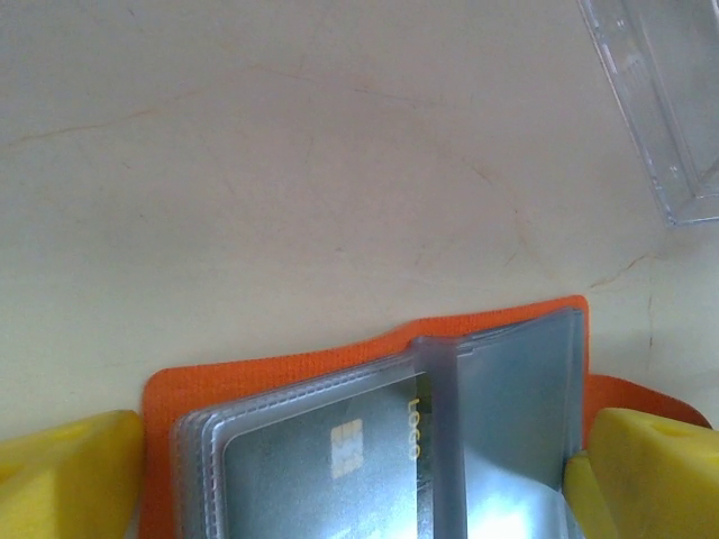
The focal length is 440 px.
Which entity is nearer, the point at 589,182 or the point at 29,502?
the point at 29,502

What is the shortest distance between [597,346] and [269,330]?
123mm

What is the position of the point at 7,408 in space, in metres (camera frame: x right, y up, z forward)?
(-0.068, -0.027, 0.085)

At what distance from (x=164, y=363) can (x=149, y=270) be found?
21mm

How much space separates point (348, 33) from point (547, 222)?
0.087 m

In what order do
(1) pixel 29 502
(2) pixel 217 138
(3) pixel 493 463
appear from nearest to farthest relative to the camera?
1. (1) pixel 29 502
2. (2) pixel 217 138
3. (3) pixel 493 463

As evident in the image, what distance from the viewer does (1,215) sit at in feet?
0.271

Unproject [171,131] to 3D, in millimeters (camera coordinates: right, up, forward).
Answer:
(-41, 30, 95)

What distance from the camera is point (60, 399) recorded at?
0.088 metres

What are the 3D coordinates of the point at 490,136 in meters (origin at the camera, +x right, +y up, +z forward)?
(0.040, 0.040, 0.134)

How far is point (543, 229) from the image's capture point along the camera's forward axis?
14.6 centimetres

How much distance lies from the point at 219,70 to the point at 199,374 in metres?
0.069

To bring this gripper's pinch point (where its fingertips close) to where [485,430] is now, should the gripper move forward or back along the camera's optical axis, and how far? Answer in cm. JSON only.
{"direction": "forward", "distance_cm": 2.8}

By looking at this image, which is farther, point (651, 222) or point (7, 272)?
point (651, 222)

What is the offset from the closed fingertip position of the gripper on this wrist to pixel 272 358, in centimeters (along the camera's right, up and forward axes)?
(-2.3, 1.3, 1.3)

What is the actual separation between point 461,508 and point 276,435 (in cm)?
6.1

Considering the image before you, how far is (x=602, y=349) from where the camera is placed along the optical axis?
6.41 inches

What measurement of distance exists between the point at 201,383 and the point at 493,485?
86mm

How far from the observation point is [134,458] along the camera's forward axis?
0.295ft

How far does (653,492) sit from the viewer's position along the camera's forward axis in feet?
0.243

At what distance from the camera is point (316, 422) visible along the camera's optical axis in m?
0.095

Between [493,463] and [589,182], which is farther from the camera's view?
[589,182]

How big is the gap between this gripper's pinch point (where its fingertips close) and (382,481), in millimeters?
20

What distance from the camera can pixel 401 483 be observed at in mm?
110

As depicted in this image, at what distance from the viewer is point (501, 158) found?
0.447 feet

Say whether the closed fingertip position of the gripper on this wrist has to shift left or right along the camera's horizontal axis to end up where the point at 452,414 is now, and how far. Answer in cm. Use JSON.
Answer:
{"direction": "right", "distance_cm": 2.3}

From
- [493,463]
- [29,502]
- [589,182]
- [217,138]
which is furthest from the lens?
[589,182]
